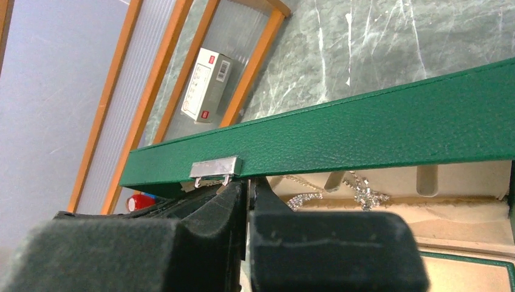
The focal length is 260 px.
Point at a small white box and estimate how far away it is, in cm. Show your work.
Pixel: (213, 64)
Edges: (194, 120), (218, 53)
Size in the image = √((218 - 194)² + (120 - 53)²) = 71 px
Physical size ≈ 11.1 cm
Depth = focal length × physical size / size in the image = 260 × 11.1 / 71 = 40.6 cm
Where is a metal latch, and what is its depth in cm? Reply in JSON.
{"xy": [224, 167], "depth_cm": 13.7}
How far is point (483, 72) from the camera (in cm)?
8.5
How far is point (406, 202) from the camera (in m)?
0.194
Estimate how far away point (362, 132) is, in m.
0.101
